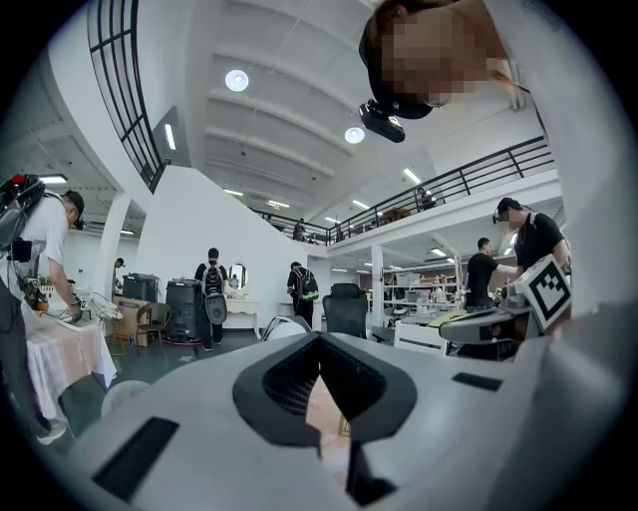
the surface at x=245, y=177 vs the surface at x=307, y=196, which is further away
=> The surface at x=307, y=196.
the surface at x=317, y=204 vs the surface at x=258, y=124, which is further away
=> The surface at x=317, y=204.
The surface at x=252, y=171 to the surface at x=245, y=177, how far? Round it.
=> Approximately 0.7 metres.
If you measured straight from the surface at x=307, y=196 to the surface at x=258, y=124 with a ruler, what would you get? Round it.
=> Approximately 4.1 metres.
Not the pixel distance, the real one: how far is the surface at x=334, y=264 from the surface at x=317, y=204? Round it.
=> Approximately 3.1 metres.
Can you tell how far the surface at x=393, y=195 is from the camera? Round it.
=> Approximately 6.0 metres.
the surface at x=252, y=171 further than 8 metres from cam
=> Nope.
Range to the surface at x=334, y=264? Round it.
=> Approximately 7.2 metres.
